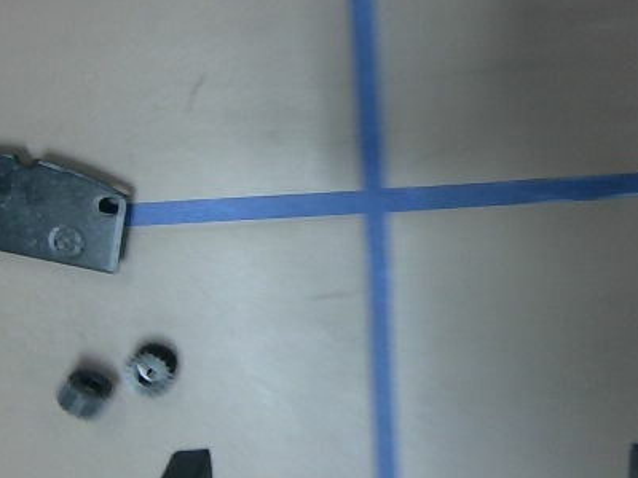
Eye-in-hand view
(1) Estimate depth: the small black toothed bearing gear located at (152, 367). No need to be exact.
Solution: 35 centimetres
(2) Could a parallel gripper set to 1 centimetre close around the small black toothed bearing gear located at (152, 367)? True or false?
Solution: False
